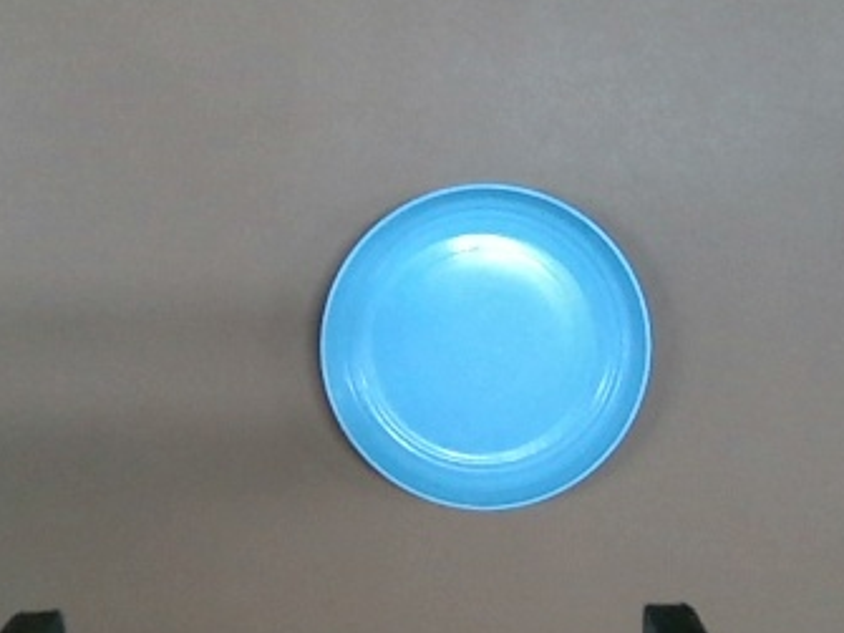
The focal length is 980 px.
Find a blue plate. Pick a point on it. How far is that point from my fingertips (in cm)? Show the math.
Where the fingertips would meet: pixel (359, 619), depth ≈ 16.4 cm
Blue plate: pixel (487, 341), depth ≈ 60.1 cm
Forward = object depth - fingertip depth = 60.1 - 16.4 = 43.7 cm
Right of the fingertips ≈ 5.0 cm
Down from the fingertips ≈ -1.2 cm
Total distance = sqrt(forward^2 + right^2 + down^2) = sqrt(43.7^2 + 5.0^2 + (-1.2)^2) = 44.0 cm
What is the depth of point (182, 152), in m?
0.602
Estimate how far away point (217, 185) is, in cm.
60.3
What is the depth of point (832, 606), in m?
0.616
